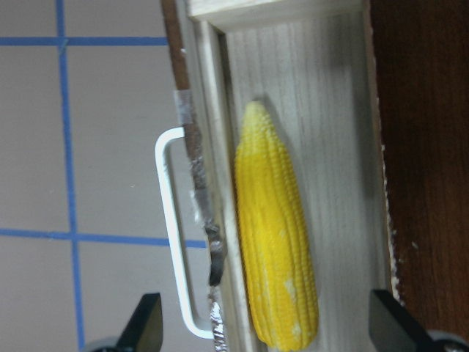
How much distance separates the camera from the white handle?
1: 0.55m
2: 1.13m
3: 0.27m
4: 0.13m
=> 3: 0.27m
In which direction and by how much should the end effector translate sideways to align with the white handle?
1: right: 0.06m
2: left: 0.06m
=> 2: left: 0.06m
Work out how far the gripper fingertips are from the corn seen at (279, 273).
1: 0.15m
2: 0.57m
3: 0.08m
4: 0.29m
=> 3: 0.08m
